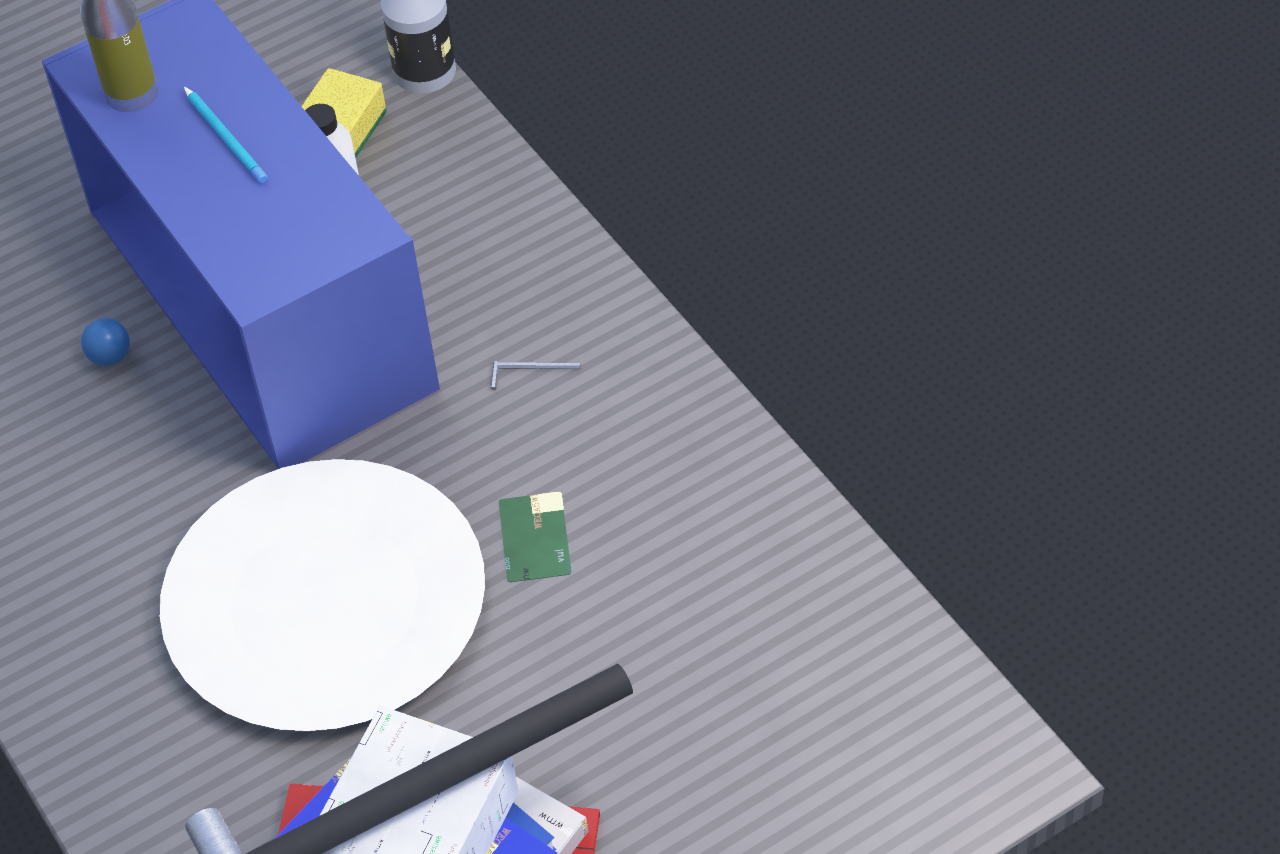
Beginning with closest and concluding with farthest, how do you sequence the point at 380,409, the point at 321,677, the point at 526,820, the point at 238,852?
the point at 238,852 → the point at 526,820 → the point at 321,677 → the point at 380,409

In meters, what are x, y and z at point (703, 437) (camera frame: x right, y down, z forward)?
(0.055, 0.009, 2.306)

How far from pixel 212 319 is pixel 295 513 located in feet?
0.779

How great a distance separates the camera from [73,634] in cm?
221.6

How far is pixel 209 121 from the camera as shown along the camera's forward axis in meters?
2.283

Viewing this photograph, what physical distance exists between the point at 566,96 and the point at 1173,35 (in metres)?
0.861

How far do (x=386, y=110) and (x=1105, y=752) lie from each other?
1.154 m

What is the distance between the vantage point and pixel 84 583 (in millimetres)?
2247

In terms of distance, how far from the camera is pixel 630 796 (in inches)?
82.47

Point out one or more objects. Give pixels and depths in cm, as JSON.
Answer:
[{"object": "pen", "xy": [226, 136], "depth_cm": 226.8}, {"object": "card", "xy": [534, 537], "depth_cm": 225.0}]

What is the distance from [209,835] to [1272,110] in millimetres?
2255

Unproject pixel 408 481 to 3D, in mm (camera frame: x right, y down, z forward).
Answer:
(-197, 46, 2274)

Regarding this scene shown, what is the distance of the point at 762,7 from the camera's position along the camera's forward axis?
3856 mm

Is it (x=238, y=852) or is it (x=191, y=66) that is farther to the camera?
(x=191, y=66)

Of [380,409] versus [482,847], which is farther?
[380,409]

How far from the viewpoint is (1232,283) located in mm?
3495

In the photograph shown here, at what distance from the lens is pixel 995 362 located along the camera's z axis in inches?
135.29

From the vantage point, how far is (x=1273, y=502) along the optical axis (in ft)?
10.762
